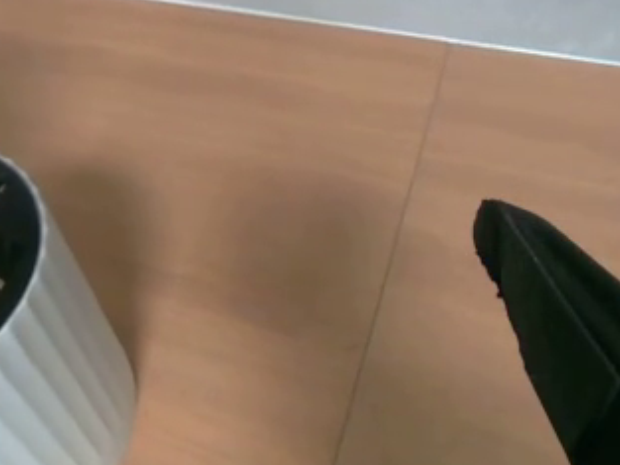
As for the point at column 327, row 456 and the point at column 228, row 26, the farther away is the point at column 228, row 26.
A string stretched from the point at column 96, row 97 to the point at column 228, row 26 would measure 16.0 centimeters.
The picture puts the point at column 167, row 204 at a depth of 55.8 centimeters.
